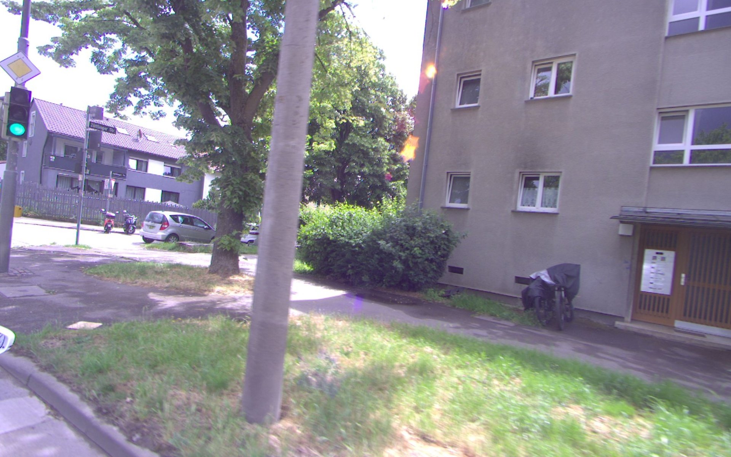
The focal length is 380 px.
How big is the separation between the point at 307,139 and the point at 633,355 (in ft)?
19.6

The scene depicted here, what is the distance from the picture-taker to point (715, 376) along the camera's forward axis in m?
5.15

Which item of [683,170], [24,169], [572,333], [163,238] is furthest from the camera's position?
[24,169]

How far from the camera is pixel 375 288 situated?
9.64 metres

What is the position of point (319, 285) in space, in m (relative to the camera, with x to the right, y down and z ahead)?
(-1.19, 1.11, 9.31)

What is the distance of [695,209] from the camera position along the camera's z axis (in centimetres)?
774

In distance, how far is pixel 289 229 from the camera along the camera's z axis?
8.29 feet

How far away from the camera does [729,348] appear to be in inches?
279

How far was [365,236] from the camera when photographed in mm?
9497

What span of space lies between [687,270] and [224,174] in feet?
32.4

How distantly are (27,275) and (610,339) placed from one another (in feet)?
34.5

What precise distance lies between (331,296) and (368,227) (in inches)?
107

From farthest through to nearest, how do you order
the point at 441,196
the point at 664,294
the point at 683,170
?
the point at 441,196 > the point at 664,294 > the point at 683,170

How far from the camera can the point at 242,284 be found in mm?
7404

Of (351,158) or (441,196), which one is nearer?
(441,196)

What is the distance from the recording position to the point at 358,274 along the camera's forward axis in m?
9.76

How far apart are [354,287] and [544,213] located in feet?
16.6

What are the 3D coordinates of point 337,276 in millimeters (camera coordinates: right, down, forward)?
(-843, 1014, 10548)

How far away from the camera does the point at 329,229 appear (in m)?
10.5

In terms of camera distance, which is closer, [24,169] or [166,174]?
[24,169]

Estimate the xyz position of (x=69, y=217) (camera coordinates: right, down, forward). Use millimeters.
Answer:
(-18454, -1284, 23248)

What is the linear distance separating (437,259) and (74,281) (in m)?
7.21

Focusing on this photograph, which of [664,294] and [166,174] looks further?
[166,174]
